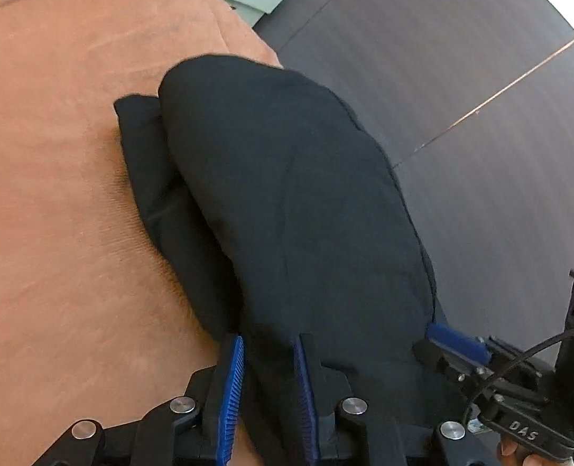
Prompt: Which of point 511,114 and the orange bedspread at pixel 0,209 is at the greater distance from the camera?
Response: Point 511,114 is deeper.

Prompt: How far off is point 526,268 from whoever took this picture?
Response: The camera is 32.2 inches from point 526,268.

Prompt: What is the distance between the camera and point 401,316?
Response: The camera is 7.3 inches from point 401,316.

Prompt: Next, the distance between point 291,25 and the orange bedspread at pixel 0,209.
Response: Roughly 50.7 inches.

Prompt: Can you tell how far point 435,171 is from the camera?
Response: About 37.2 inches.

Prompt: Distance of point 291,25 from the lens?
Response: That's 42.9 inches.

